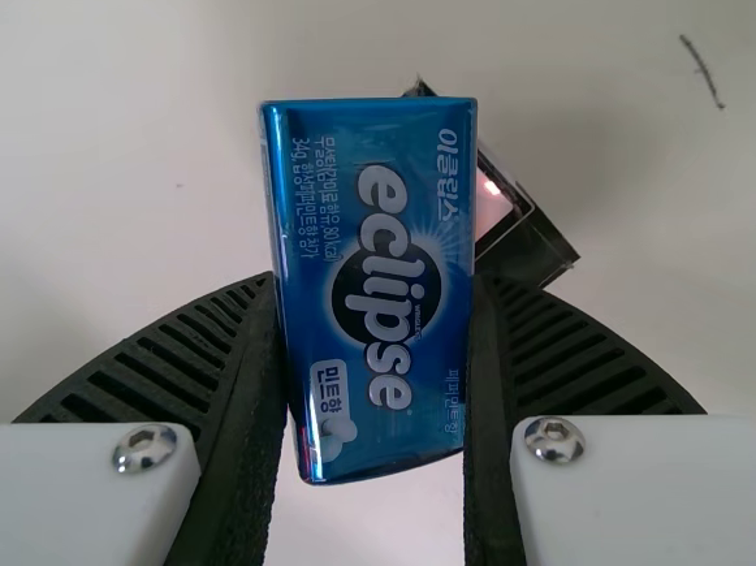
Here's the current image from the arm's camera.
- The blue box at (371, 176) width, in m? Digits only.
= 0.036
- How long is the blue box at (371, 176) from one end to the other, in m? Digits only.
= 0.074
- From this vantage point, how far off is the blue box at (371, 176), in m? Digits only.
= 0.091
